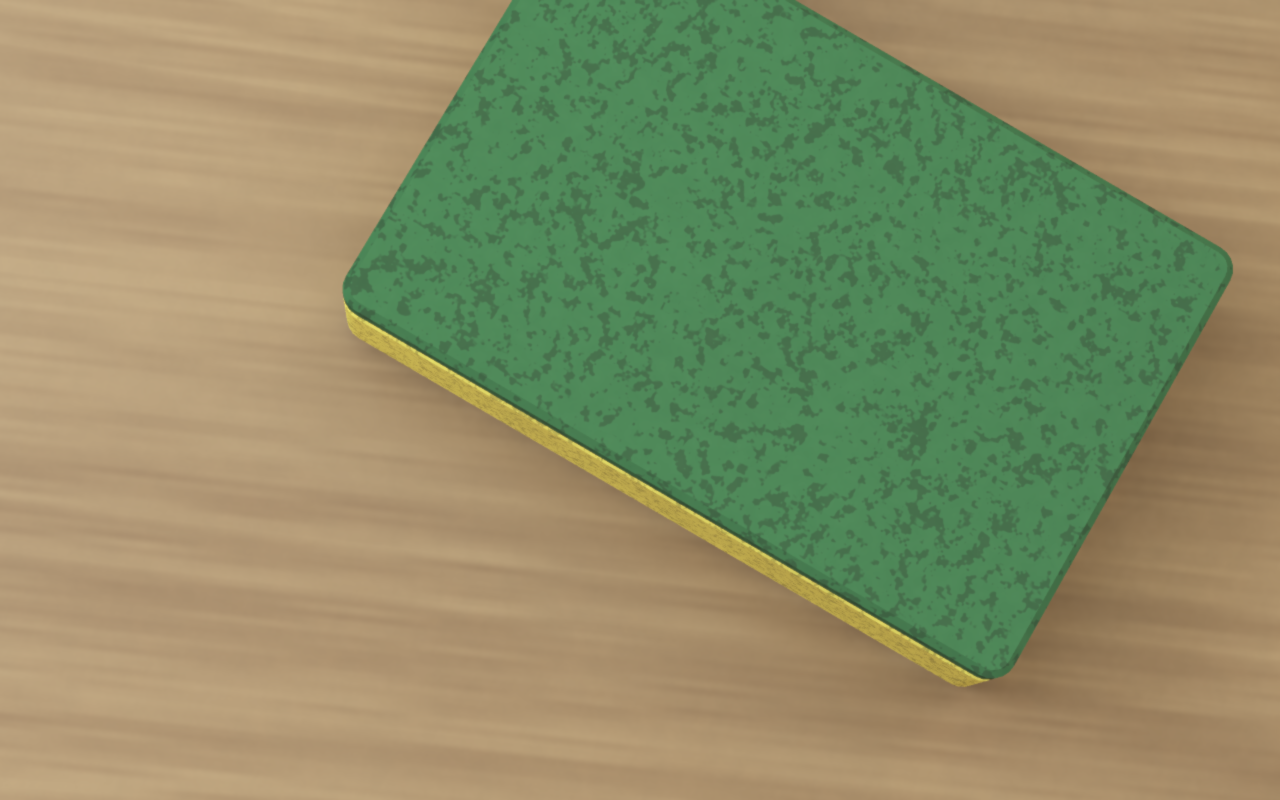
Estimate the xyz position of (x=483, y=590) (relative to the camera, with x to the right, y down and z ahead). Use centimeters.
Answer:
(-2.1, 2.6, 47.2)

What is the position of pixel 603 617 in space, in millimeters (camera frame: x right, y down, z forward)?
(-5, 30, 472)

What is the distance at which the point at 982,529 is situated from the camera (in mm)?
448

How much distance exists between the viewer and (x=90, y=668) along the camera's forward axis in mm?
467

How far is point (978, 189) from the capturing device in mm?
453

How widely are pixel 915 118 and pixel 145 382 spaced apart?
111mm

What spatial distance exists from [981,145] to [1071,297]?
0.02m

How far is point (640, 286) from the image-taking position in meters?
0.45

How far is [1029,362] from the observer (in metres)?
0.45

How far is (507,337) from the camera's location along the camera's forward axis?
447 millimetres

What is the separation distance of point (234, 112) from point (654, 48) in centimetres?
6.3

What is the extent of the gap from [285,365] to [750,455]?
0.227 feet

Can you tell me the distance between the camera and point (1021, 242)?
45.3cm

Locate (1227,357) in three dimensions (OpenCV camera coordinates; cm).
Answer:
(8.2, -0.6, 48.2)

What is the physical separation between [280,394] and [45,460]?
0.108 feet

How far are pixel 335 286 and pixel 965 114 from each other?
9.0cm

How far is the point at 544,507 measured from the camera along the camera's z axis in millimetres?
473

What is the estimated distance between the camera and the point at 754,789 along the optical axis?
0.47m
